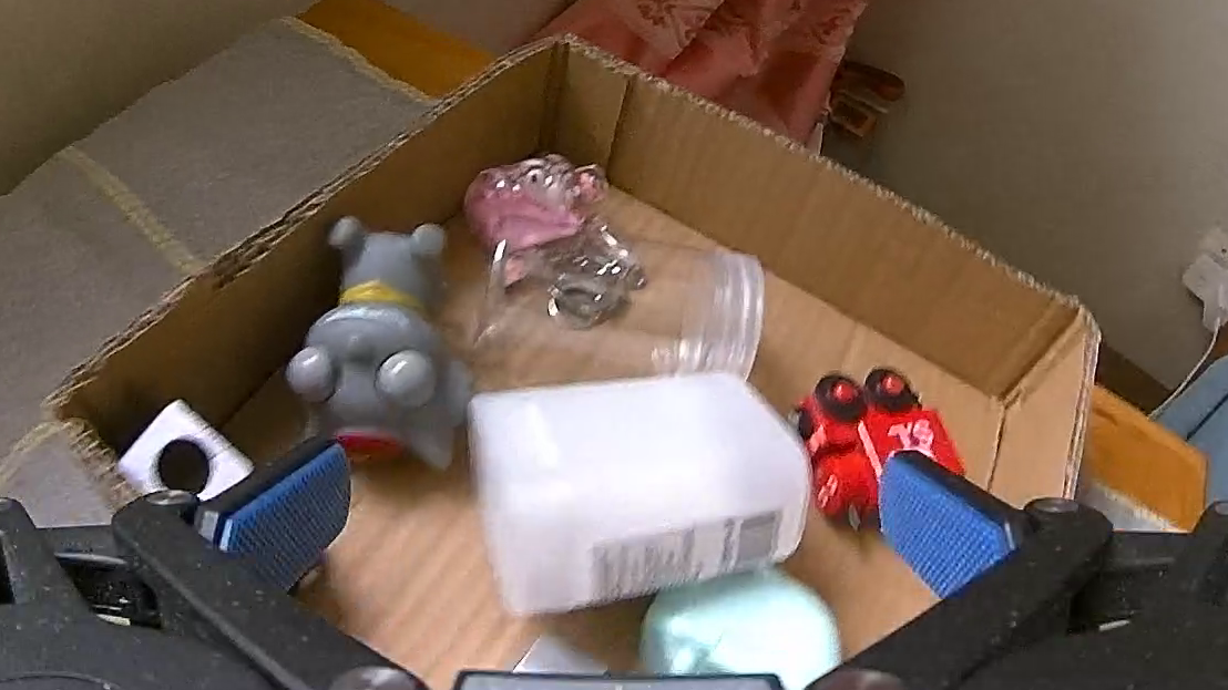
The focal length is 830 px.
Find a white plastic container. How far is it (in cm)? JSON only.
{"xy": [612, 487], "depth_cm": 20.4}
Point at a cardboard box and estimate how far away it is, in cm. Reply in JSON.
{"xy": [870, 282], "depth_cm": 33.4}
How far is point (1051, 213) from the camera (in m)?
1.07
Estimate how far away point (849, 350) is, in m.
0.34
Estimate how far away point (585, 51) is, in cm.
33.7
